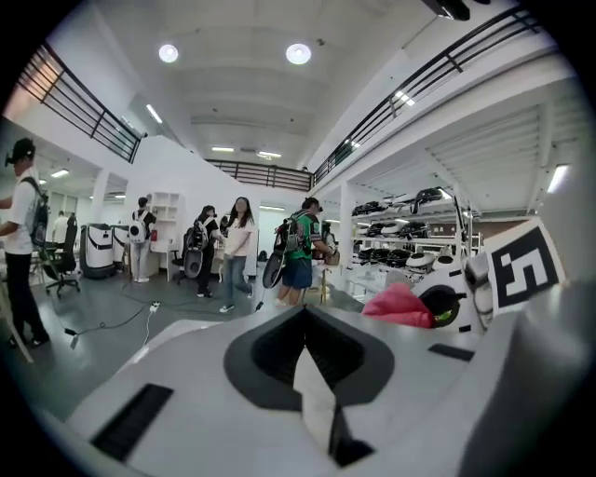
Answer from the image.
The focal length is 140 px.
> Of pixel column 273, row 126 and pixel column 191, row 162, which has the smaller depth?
pixel column 191, row 162
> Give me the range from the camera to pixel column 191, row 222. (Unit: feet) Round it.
9
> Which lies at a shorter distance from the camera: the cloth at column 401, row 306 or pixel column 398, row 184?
cloth at column 401, row 306
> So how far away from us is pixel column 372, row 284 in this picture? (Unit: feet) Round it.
7
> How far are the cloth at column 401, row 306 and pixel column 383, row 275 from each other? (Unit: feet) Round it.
9
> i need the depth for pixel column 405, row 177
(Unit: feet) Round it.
9
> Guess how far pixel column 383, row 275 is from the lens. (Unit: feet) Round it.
8
